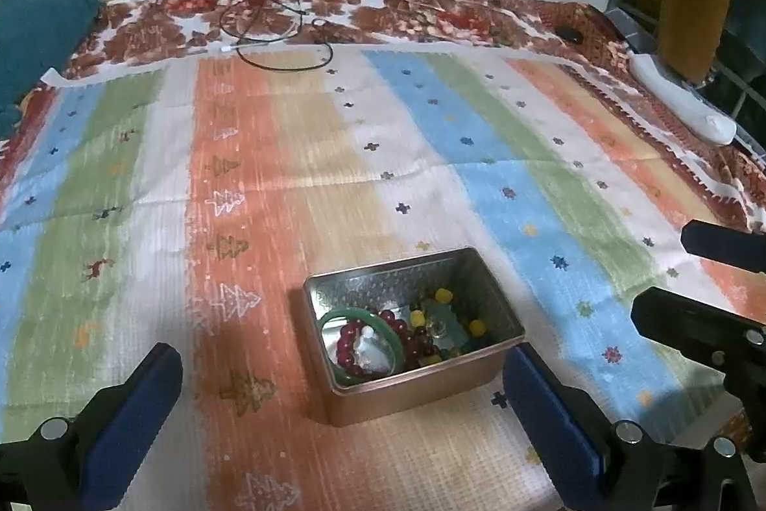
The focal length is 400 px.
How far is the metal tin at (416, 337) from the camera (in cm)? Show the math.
Physical size ≈ 10.8 cm
Endpoints: (400, 259), (430, 401)
Apparent size = √((430 − 400)² + (401 − 259)²) = 145 px
Depth = focal length × physical size ÷ apparent size = 400 × 10.8 ÷ 145 = 29.8 cm
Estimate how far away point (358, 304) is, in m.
0.317
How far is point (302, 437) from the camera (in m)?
0.253
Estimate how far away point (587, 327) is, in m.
0.331
